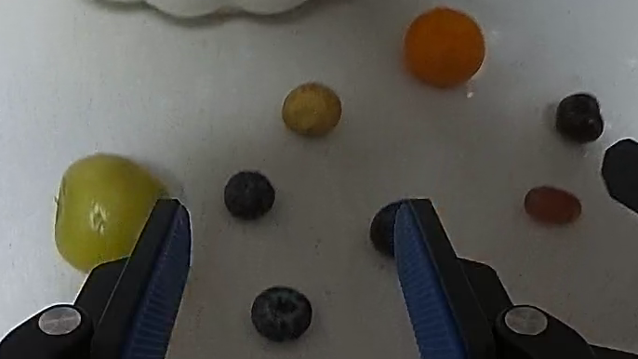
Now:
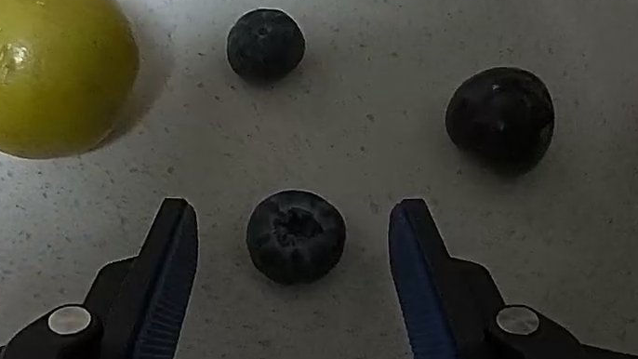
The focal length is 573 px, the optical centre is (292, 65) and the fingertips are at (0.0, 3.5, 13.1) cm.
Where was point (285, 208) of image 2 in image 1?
[273, 296]
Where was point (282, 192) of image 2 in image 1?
[269, 288]
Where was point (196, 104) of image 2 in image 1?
[205, 237]
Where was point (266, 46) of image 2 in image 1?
[250, 196]
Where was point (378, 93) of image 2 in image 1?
[325, 223]
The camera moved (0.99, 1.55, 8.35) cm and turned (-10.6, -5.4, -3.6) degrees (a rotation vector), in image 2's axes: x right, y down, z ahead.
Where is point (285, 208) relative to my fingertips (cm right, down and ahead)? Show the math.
In image 1: (273, 296)
Lens distortion: too large to triangulate
Depth by eye: about 12.6 cm
Right of the camera = (x - centre x) * depth / focal length = (285 - 292) * 12.6 / 573 = -0.2 cm
Down from the camera = (y - centre y) * depth / focal length = (208 - 65) * 12.6 / 573 = 3.1 cm
From the fingertips = (right, down, depth) - fingertips = (-0.2, 3.1, 12.6) - (0.0, 3.5, 13.1) = (-0.2, -0.4, -0.5) cm
If I closed now, would that point be between the fingertips? yes
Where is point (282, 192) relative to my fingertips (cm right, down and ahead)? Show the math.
In image 1: (269, 288)
Lens distortion: too large to triangulate
Depth by eye: about 13.2 cm
Right of the camera = (x - centre x) * depth / focal length = (282 - 292) * 13.2 / 573 = -0.2 cm
Down from the camera = (y - centre y) * depth / focal length = (192 - 65) * 13.2 / 573 = 2.9 cm
From the fingertips = (right, down, depth) - fingertips = (-0.2, 2.9, 13.2) - (0.0, 3.5, 13.1) = (-0.2, -0.6, 0.1) cm
If I closed now, would that point be between the fingertips? yes
